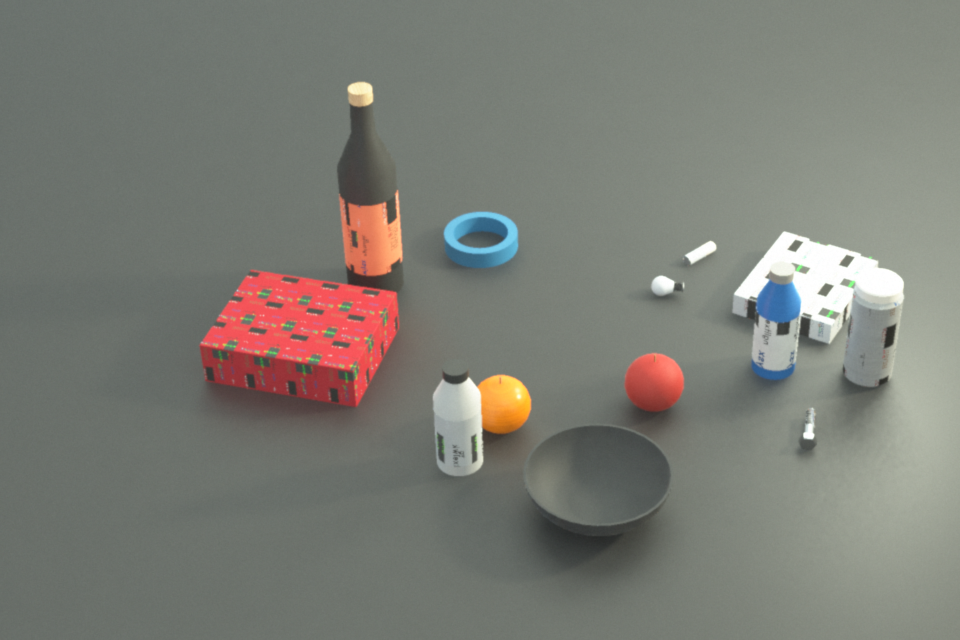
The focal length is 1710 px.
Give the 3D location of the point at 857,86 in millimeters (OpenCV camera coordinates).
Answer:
(595, -368, 2700)

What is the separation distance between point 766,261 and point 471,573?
66.0 cm

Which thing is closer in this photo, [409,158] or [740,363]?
[740,363]

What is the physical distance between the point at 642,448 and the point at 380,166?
0.504m

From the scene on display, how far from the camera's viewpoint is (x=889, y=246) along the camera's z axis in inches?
92.65

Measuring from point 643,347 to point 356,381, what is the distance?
374mm

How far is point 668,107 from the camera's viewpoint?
104.96 inches

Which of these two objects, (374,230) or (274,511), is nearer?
(274,511)

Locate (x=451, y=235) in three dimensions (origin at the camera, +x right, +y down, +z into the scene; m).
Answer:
(-0.039, -0.117, 2.363)

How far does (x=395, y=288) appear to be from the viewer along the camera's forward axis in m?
2.296

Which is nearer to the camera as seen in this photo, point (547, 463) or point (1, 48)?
point (547, 463)

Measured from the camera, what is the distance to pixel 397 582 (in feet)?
6.163

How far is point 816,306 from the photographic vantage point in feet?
7.215

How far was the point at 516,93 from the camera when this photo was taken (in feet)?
8.904

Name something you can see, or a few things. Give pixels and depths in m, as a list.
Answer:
- battery (699,253): 2.332 m

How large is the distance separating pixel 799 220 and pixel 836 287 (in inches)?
8.07

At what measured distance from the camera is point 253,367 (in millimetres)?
2125

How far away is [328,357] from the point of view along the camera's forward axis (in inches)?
82.74
